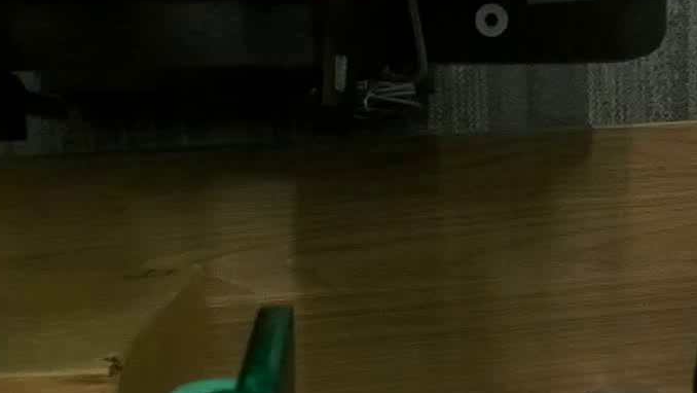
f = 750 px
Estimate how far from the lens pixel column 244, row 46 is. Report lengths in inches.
The camera is 18 inches from pixel column 244, row 46.
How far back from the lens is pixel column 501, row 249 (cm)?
57 centimetres from the camera.
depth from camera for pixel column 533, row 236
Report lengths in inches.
I'd estimate 22 inches.
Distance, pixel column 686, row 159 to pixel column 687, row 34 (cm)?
Straight line: 105 centimetres.
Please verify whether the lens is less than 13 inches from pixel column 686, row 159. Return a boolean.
false
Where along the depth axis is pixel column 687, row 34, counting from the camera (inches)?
Maybe 59 inches.
